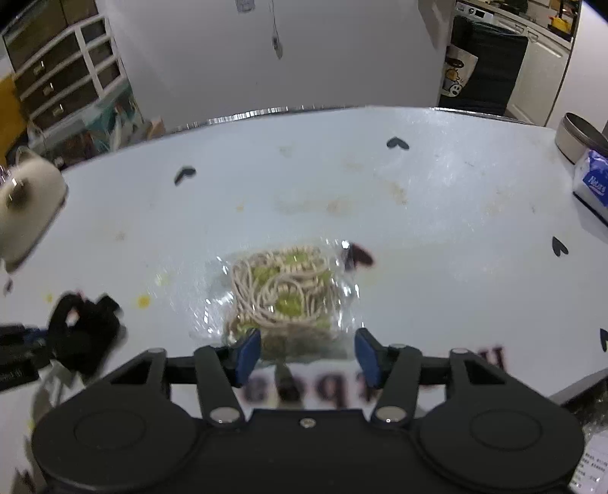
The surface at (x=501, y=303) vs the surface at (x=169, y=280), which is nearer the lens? the surface at (x=501, y=303)
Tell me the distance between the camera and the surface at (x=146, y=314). 0.213m
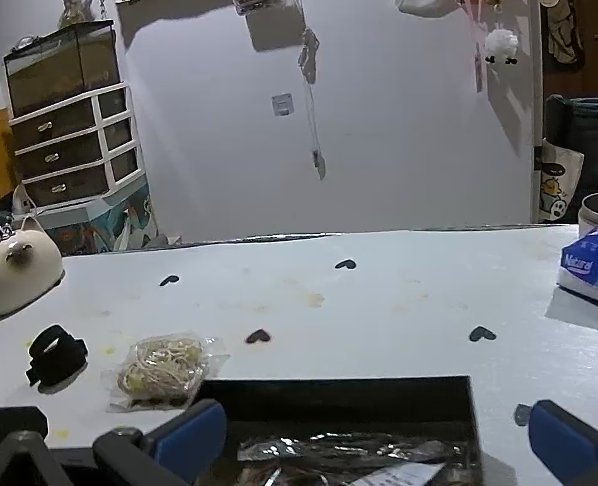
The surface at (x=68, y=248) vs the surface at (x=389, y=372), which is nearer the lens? the surface at (x=389, y=372)
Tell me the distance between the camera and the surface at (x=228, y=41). 1.189m
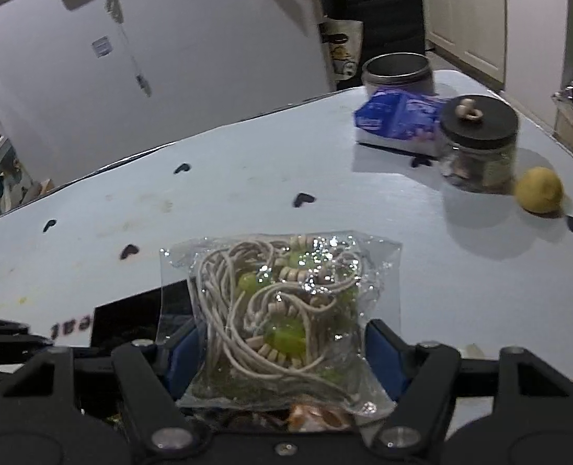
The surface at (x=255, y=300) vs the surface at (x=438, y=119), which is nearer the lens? the surface at (x=255, y=300)
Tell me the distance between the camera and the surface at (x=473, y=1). 1.678m
